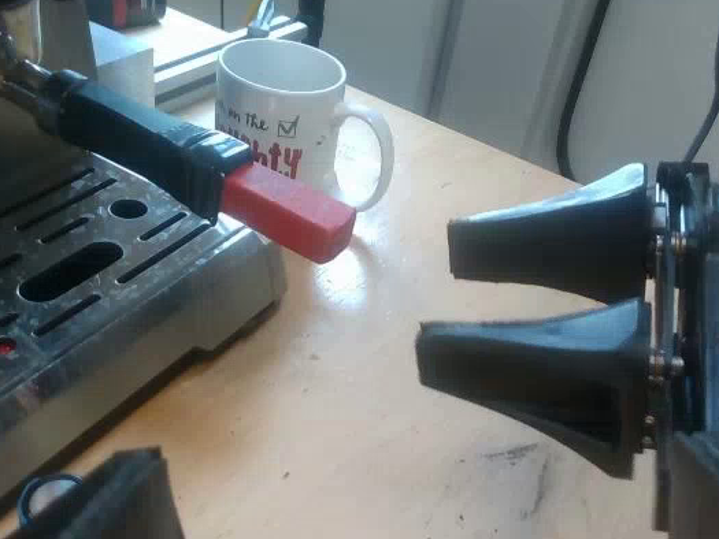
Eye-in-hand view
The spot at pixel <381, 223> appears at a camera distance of 22.9 inches.
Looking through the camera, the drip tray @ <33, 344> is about 14.1 inches away.
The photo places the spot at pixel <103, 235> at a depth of 16.7 inches.
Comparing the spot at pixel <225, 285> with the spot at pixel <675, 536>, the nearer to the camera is the spot at pixel <675, 536>.
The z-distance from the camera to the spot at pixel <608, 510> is 15.9 inches.
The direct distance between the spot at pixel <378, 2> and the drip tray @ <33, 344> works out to 47.3 inches.
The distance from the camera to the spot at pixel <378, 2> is 56.8 inches.
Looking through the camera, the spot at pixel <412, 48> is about 57.2 inches away.
